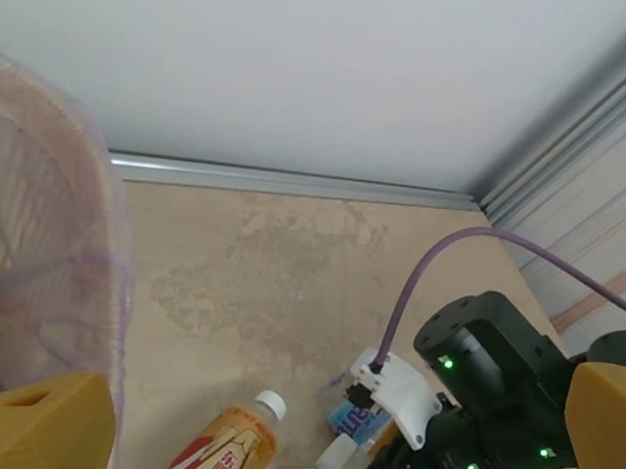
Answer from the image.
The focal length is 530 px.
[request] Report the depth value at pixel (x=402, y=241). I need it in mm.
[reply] Roughly 800 mm.
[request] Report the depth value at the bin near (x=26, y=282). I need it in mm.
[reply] Roughly 249 mm.
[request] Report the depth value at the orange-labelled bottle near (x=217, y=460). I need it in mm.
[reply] Roughly 410 mm.
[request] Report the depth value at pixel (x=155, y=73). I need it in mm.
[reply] Roughly 615 mm.
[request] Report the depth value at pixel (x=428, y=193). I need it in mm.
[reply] Roughly 938 mm.
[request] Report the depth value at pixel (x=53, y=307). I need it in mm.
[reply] Roughly 219 mm.
